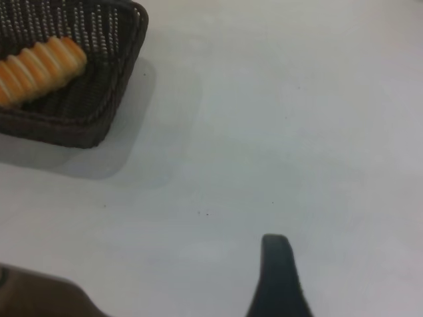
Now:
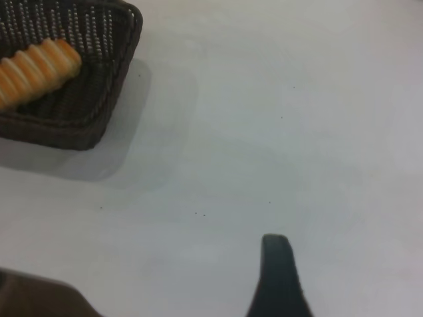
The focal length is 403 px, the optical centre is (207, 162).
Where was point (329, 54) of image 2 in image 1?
[335, 56]
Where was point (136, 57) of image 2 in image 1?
[141, 56]
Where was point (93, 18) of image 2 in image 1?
[99, 17]
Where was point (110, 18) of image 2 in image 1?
[116, 17]
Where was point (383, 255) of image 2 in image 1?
[386, 258]
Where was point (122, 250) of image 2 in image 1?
[125, 248]
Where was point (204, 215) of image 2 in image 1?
[207, 215]
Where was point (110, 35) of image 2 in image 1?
[115, 34]
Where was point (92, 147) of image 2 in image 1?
[96, 145]
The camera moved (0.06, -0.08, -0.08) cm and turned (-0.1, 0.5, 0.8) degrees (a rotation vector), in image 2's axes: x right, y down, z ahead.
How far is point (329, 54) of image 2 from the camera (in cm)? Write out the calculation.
Match in image 1: (335, 56)
Lens distortion: small
Corrected for the turn = (335, 56) rotated by (0.1, -0.5, -0.8) degrees = (330, 54)
Parallax in x = 330 - 329 = 1 px, too small to triangulate
Estimated depth ≈ 60.0 cm
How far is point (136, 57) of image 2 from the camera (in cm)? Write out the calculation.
Match in image 1: (141, 56)
Lens distortion: small
Corrected for the turn = (141, 56) rotated by (0.1, -0.5, -0.8) degrees = (136, 56)
Parallax in y = 56 - 57 = -1 px, too small to triangulate
Estimated depth ≈ 57.5 cm
